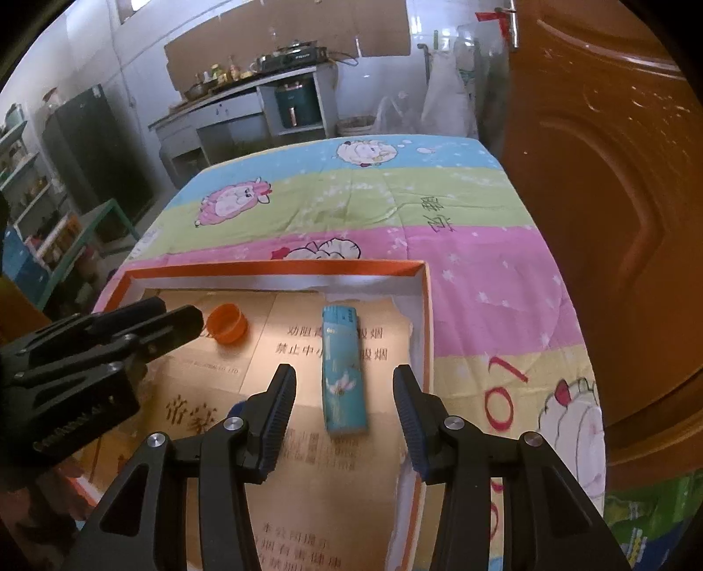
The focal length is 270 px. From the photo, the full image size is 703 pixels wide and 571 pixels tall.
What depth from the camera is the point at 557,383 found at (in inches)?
5.16

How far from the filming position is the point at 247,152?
156.1 centimetres

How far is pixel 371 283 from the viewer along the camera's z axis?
180 mm

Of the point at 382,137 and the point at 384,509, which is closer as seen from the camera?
the point at 384,509

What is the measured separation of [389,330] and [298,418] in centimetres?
7.7

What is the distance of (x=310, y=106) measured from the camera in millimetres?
1229

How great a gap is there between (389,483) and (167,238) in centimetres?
37.4

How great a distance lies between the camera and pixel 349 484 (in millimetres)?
118

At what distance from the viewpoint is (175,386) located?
0.165 metres

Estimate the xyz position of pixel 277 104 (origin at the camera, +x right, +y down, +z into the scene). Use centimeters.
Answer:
(-39.6, -113.0, 123.0)

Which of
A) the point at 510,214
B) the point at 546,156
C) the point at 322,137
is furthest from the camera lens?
the point at 322,137

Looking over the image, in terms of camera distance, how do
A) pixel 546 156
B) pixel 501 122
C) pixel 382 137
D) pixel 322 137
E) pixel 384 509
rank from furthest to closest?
pixel 322 137, pixel 501 122, pixel 546 156, pixel 382 137, pixel 384 509

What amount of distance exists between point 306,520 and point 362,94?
193.0cm

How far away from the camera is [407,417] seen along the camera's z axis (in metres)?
0.093

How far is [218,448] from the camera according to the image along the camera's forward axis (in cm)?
6.3

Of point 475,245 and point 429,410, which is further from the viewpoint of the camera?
point 475,245

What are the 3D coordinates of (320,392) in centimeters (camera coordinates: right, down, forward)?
(-1.5, 5.4, 15.2)

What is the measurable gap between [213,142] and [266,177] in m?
1.587

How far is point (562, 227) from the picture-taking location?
0.448 metres

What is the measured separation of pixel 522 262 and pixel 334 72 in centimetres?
174.4

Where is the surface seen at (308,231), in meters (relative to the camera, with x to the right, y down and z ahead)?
(-0.037, -0.066, 0.251)

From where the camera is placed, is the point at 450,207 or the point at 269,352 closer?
the point at 269,352

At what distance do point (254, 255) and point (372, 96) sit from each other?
68.39 inches
